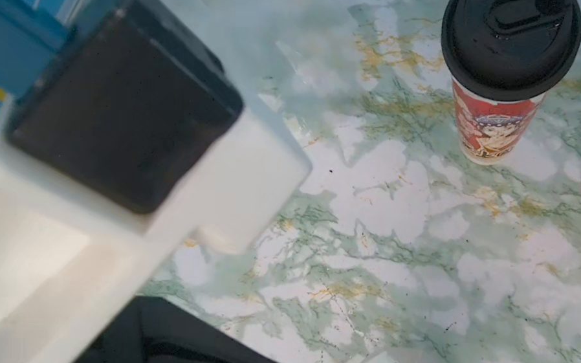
Operator: Is distance camera to pixel (254,299) smaller than 0.23 metres?
Options: Yes | No
Robot: No
Operator: Identify whichever of pixel (493,21) and pixel (41,346) lies farther from the camera.
Options: pixel (41,346) | pixel (493,21)
Robot: pixel (493,21)
Operator: Give me the depth of pixel (21,63).
Options: 0.09 metres | 0.05 metres
Robot: 0.09 metres
Operator: Is pixel (37,289) or pixel (184,318) the nearer one?
Options: pixel (184,318) | pixel (37,289)
Robot: pixel (37,289)
Operator: In this picture, how far from the camera is pixel (396,237)?
Options: 0.80 metres | 0.42 metres | 1.53 metres | 0.22 metres
Robot: 0.42 metres
Operator: Find the real distance, not the image one, between pixel (396,237) and pixel (254,299).
Options: 0.03 metres | 0.07 metres | 0.16 metres | 0.02 metres
Robot: 0.16 metres
